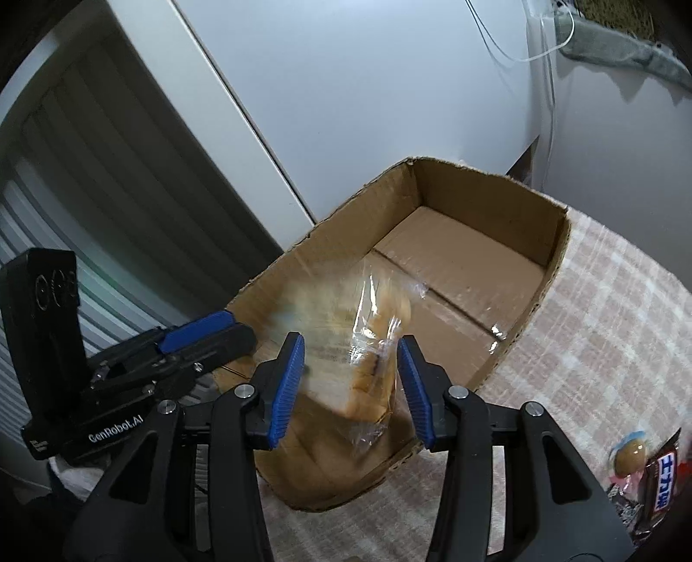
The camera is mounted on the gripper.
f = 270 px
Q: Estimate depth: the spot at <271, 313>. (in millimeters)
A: 226 millimeters
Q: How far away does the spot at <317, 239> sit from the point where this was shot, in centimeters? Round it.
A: 22 centimeters
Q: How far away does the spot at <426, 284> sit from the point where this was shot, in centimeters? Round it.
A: 21 centimeters
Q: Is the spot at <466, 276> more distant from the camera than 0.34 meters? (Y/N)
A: N
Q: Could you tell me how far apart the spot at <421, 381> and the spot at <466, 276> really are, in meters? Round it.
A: 0.15 meters
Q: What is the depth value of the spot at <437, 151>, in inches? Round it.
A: 12 inches
